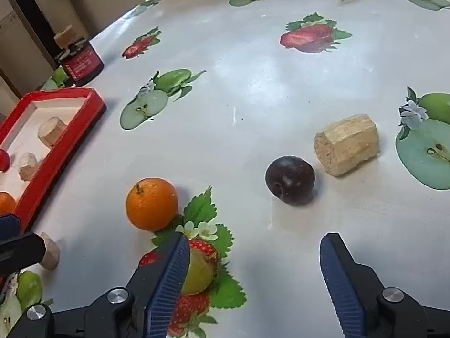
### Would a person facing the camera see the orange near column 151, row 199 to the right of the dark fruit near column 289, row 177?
yes

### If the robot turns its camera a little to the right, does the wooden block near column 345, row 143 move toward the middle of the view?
yes

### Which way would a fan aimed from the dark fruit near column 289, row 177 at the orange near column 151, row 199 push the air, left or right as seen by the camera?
left

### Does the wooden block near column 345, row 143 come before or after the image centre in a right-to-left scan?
before

